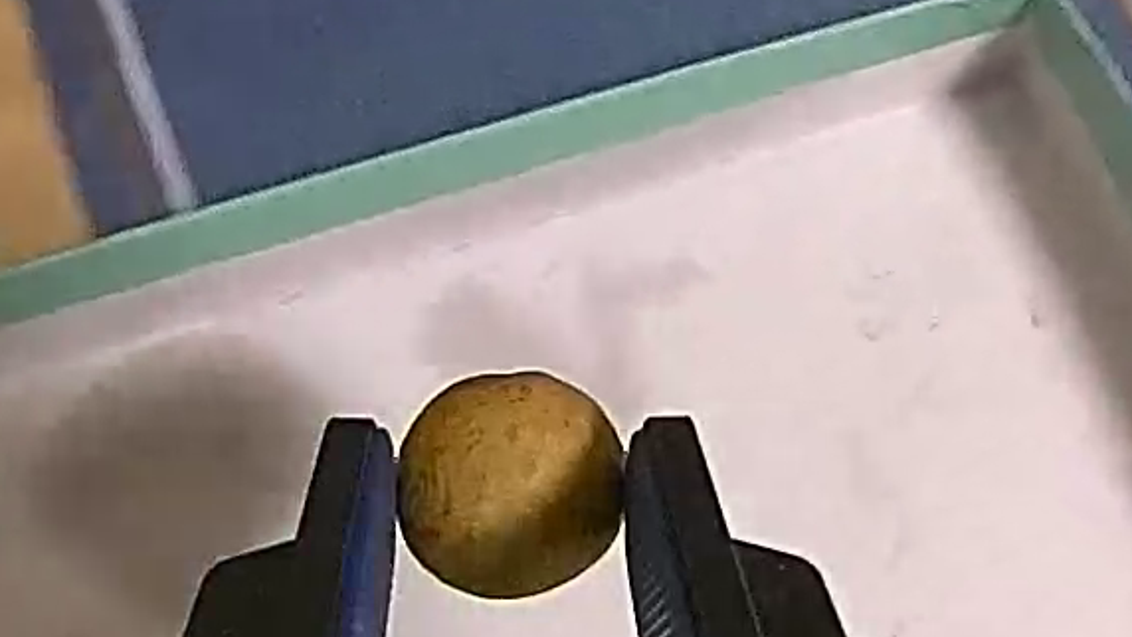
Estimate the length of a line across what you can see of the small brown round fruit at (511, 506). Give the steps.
Actual size ~ 2.3 cm
Edges: (511, 372), (511, 598)
Size in the image = 598 - 372 = 226 px
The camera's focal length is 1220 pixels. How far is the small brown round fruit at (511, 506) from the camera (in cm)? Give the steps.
Depth = focal length * actual size / size in the image = 1220 * 2.3 / 226 = 12.4 cm
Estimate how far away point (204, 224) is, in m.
0.202
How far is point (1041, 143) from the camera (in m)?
0.215
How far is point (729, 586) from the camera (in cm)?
8.6
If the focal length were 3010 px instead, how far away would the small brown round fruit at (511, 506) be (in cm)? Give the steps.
Depth = focal length * actual size / size in the image = 3010 * 2.3 / 226 = 30.6 cm
